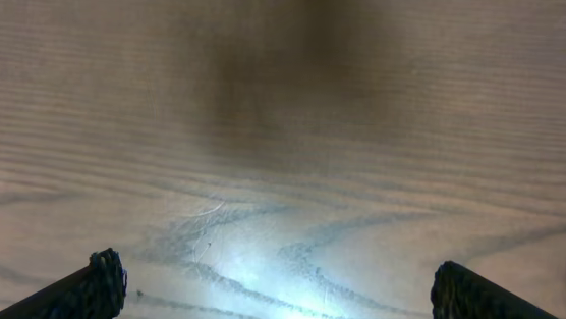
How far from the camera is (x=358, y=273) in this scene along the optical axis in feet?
0.767

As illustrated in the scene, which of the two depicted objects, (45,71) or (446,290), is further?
(45,71)

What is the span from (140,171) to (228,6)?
0.429 ft

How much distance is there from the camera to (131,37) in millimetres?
231

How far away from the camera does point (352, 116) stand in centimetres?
23.3

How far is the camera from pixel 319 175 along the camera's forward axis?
23.3 centimetres

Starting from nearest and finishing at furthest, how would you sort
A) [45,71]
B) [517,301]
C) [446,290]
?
1. [517,301]
2. [446,290]
3. [45,71]

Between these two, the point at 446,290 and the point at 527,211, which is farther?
the point at 527,211

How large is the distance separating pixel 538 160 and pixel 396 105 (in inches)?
4.25

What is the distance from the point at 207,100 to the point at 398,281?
18.6 cm

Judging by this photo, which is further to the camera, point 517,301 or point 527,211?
point 527,211

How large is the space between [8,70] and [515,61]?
1.172 feet

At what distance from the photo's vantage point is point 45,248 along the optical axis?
232mm

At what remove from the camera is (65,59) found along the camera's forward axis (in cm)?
23.0

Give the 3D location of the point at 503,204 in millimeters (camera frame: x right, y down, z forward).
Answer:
(156, 32, 234)

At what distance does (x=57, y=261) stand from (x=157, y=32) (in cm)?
17.8

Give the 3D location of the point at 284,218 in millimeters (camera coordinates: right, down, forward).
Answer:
(1, 42, 233)

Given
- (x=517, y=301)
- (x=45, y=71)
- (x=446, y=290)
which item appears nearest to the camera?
(x=517, y=301)

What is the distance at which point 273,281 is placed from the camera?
0.766 ft

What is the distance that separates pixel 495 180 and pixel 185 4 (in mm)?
250

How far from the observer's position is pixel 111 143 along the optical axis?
23.1cm

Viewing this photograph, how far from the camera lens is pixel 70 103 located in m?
0.231

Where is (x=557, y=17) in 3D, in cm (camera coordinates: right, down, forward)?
(19.1, -9.9, 23.3)
